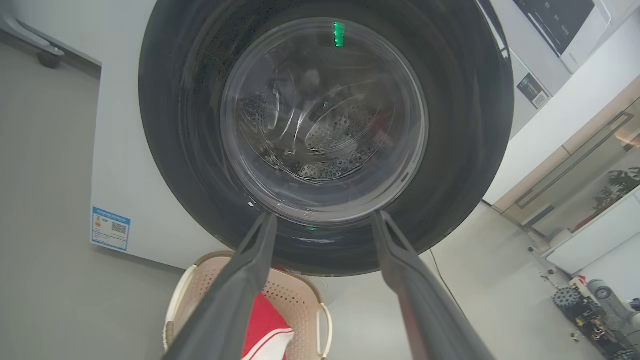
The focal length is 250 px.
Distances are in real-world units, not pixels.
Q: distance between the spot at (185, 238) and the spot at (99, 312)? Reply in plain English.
I get 17.7 cm.

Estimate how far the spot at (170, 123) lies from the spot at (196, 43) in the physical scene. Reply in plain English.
~11.0 cm

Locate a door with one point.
(190, 165)

